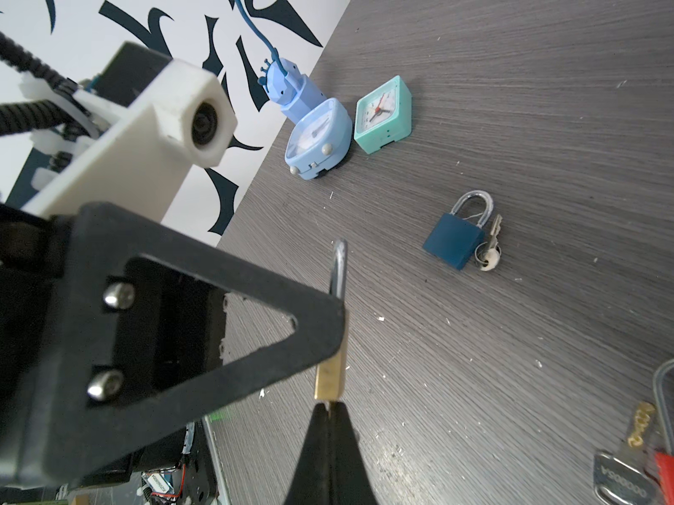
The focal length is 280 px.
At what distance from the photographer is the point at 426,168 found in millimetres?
291

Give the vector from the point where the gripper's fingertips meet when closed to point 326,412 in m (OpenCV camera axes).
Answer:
(0.000, -0.006, -0.008)

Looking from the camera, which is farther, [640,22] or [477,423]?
[640,22]

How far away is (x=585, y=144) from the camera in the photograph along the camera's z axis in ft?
0.680

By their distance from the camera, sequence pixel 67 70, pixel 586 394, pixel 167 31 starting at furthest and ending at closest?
1. pixel 167 31
2. pixel 67 70
3. pixel 586 394

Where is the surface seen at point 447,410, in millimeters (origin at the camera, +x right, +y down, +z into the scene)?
(79, 107, 204)

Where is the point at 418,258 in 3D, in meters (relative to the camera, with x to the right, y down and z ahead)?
(0.074, 0.006, 0.262)

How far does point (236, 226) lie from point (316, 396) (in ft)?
1.600

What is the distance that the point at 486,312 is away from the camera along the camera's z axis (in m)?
0.211

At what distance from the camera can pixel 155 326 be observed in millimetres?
87

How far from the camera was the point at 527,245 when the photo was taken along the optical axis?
0.209m

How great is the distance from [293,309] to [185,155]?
8.8 cm

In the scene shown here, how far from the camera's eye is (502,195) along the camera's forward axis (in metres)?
0.233

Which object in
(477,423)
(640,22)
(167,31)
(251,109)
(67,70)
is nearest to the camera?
(477,423)

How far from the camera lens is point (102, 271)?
74mm

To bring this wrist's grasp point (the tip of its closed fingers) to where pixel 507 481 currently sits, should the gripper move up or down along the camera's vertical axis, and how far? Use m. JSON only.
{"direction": "down", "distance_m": 0.078}

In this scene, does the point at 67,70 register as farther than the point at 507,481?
Yes

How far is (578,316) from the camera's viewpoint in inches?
6.99

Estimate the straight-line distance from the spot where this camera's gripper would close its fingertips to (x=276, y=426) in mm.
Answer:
251

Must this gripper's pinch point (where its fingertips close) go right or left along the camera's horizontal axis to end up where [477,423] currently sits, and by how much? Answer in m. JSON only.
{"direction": "right", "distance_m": 0.097}

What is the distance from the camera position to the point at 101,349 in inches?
2.81

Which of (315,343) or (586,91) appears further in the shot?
(586,91)

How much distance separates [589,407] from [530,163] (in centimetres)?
16.1

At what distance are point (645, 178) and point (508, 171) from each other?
0.078m

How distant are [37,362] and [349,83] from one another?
0.469 m

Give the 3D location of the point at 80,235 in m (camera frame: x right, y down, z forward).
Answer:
(-0.068, -0.004, 0.074)

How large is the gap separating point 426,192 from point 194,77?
0.221 m
